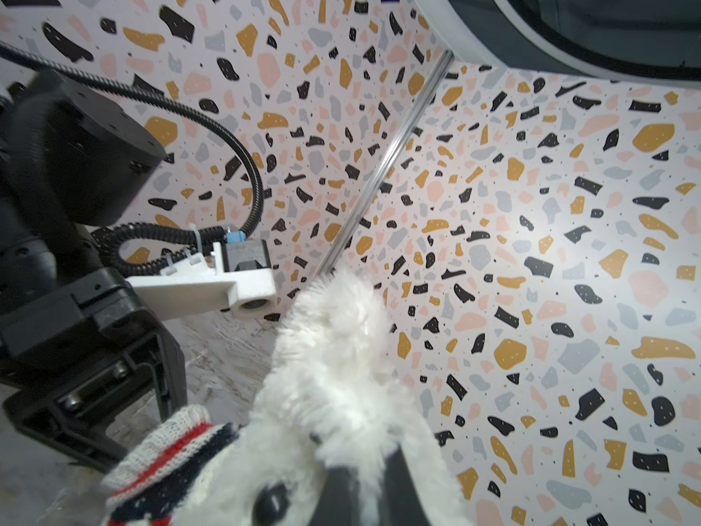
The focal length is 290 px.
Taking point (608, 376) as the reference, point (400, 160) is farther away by 17.5 in.
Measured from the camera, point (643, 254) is 20.4 in away.
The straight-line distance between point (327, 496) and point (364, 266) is 33.7 in.
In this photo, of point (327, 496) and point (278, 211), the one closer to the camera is point (327, 496).
